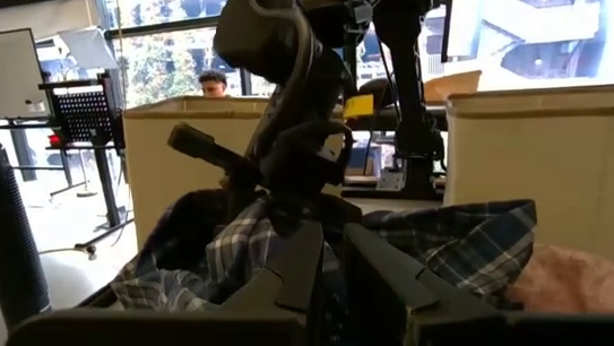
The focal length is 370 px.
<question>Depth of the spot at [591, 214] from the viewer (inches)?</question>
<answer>16.1 in</answer>
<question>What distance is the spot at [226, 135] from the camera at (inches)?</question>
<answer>17.8 in</answer>
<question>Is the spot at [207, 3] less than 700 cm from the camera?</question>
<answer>yes</answer>
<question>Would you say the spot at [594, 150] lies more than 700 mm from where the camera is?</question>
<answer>no</answer>
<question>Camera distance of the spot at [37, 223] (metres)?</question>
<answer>2.871 m</answer>
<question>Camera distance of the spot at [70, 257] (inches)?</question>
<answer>91.9 in</answer>
